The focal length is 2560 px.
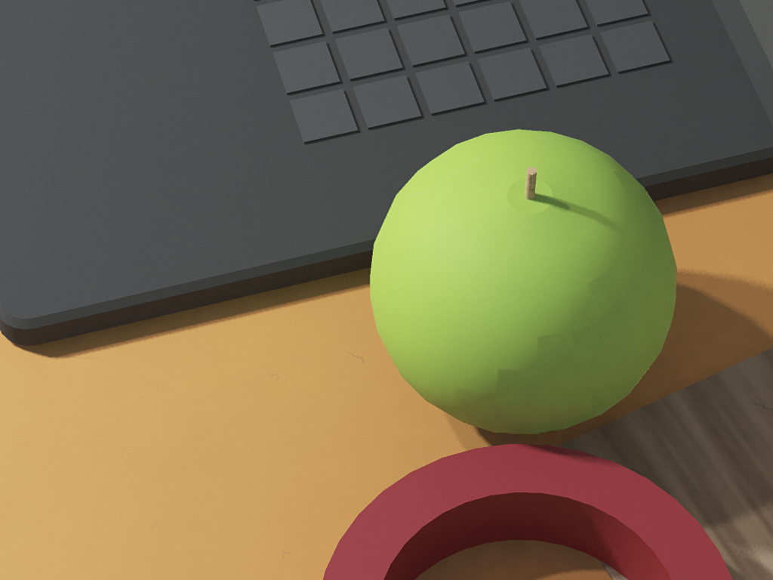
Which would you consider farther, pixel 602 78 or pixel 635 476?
pixel 602 78

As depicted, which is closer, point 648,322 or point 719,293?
point 648,322

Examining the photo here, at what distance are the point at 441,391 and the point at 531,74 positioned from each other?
132 mm

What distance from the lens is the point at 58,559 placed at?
666mm

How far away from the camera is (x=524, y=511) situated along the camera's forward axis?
65.7 cm

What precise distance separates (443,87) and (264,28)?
2.25 inches

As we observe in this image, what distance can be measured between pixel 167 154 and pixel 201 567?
129mm

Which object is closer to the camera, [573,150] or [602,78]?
[573,150]

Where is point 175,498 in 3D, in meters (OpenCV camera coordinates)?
(-0.056, 0.055, 0.677)

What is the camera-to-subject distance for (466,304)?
636 millimetres

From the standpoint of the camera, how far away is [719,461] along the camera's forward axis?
683 mm

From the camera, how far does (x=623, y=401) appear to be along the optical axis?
0.696 meters

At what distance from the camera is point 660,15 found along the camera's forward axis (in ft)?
2.497

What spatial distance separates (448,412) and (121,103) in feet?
0.486

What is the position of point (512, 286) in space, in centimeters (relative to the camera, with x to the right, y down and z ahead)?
(3.1, -0.1, 63.3)

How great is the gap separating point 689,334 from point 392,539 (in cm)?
11.8

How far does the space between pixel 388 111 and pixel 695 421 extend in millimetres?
129

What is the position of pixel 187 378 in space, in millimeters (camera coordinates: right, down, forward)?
(-54, 24, 699)

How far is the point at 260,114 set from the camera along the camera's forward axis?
73.8 cm

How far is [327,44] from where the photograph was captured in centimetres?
75.4

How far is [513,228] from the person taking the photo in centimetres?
63.7
